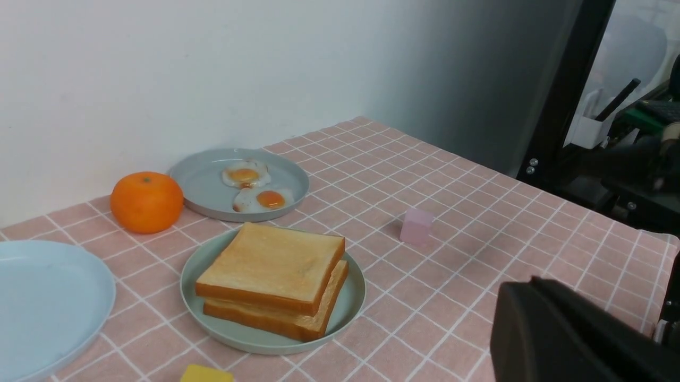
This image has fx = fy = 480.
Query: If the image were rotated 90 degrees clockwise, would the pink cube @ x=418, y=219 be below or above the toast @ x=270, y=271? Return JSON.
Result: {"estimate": "below"}
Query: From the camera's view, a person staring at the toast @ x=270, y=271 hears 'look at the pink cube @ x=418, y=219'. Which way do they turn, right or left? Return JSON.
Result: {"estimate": "right"}
